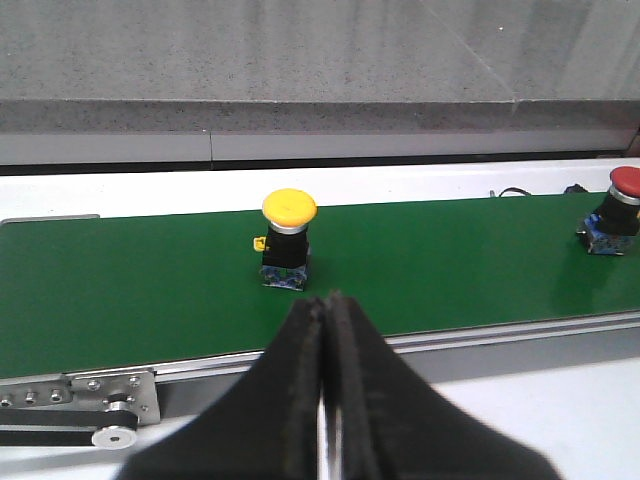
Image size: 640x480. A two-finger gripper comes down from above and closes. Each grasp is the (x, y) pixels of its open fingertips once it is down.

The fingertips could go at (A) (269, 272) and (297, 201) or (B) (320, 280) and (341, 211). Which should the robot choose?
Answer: A

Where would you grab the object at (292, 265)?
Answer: [[247, 232], [329, 236]]

